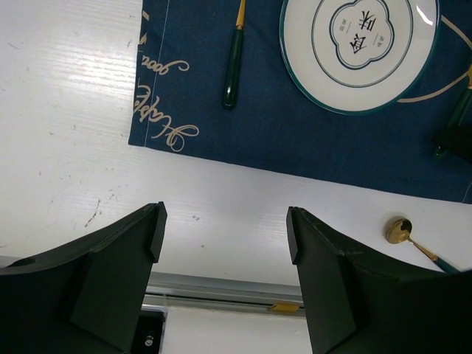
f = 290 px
How much approach distance remains between the fingertips and the white plate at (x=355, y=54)? Report lengths in inches. Say it as you would aloud.
Answer: Nine inches.
how far is the blue placemat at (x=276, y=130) in front of gripper along the direction its pointing
Report lengths in inches. Say it as you would aloud.
Answer: Seven inches.
What is the depth value of the green-handled utensil at (x=231, y=82)? Report lengths in inches. Say it as you would aloud.
Answer: Thirteen inches.
how much do we shift the wrist sideways to center the fingers on the blue placemat
Report lengths in inches. Say it as you would aloud.
Answer: Right: two inches.
How should I move, left or right, to get my gripper in line with the white plate?
Answer: Right.
